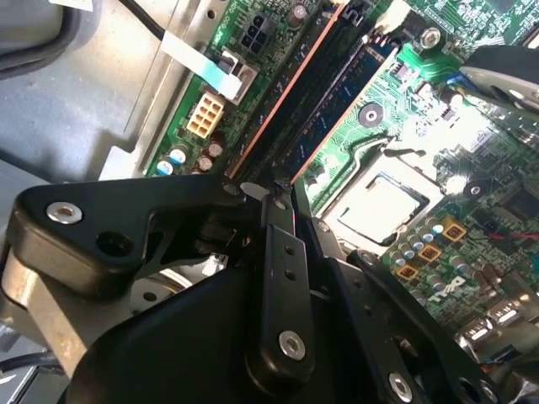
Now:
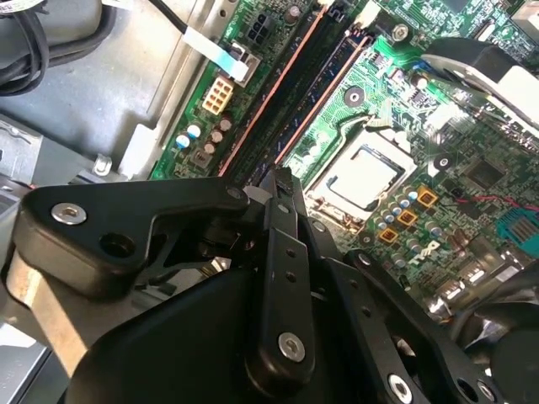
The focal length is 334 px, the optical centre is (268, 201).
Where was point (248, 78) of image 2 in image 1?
[243, 94]
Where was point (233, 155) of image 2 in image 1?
hidden
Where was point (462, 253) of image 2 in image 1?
[493, 293]
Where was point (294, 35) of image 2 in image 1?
[299, 42]
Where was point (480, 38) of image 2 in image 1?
[530, 44]
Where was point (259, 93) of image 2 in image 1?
[256, 112]
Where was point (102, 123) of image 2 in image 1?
[72, 143]
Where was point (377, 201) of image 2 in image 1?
[395, 235]
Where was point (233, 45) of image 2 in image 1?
[224, 53]
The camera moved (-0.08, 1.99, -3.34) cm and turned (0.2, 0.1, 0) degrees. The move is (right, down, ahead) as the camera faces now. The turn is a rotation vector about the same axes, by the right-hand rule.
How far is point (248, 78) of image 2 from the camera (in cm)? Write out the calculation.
Same point in image 1: (243, 94)
Lens distortion: small
Without the rotation = (243, 94) rotated by (-0.2, -0.1, 0) degrees = (242, 95)
Shift in y = 95 - 78 = 17 px
Pixels from centre = 95 - 201 = -106 px
Depth = (focal length * move down - pixels from centre * move ahead) / shift = (334 * 1.99 - (-106) * (-3.34)) / 17 = (664.66 - 354.04) / 17 = 310.62 / 17 = 18.3 cm
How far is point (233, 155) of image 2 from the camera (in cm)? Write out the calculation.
Same point in image 1: hidden, so can't triangulate
Estimated depth ~ 19.5 cm
